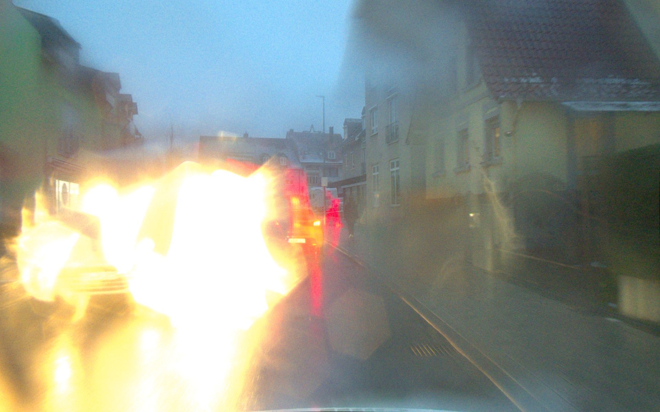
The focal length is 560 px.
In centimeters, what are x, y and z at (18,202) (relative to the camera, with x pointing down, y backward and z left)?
(0, -2245, 1282)

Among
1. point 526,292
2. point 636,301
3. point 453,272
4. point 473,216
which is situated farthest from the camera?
point 473,216

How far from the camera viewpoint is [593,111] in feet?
47.6

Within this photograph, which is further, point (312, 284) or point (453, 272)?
point (312, 284)

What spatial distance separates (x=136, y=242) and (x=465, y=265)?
7.33 meters

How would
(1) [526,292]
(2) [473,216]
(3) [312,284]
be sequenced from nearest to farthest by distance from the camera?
(1) [526,292] < (2) [473,216] < (3) [312,284]

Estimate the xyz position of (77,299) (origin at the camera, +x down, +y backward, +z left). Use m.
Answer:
(1.35, -8.10, 3.77)

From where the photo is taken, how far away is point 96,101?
102ft

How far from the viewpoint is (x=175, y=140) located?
4759 centimetres

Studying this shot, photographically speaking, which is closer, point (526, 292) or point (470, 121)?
point (526, 292)

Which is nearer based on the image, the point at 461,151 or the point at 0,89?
the point at 461,151

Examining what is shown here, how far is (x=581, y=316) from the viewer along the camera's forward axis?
23.3 feet

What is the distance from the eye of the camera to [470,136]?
17135 millimetres

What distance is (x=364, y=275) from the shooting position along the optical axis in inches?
465

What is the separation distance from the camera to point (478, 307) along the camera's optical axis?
789cm

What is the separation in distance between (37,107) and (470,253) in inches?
734

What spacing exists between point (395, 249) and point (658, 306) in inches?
423

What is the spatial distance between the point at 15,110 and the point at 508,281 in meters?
20.9

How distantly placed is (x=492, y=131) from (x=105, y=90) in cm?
2614

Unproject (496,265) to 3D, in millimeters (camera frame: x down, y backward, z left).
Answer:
(1254, -11623, -3380)

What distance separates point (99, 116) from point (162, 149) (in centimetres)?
1404

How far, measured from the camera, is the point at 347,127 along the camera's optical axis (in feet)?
185

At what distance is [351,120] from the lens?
187 ft
